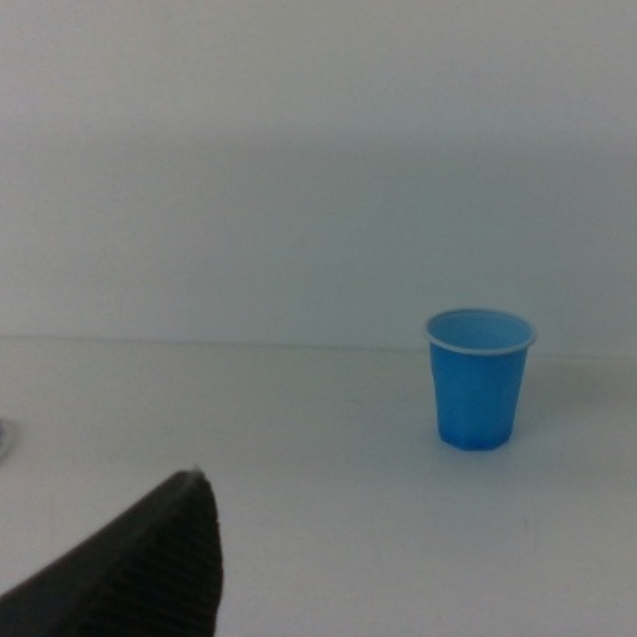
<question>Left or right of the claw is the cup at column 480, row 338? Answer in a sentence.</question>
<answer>Horizontally, the cup at column 480, row 338 is offset from the gripper to the right.</answer>
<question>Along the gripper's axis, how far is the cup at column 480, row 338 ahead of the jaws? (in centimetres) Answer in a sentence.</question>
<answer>Along the gripper's pointing direction, the cup at column 480, row 338 lies ahead of the fingertips by 39.3 centimetres.</answer>
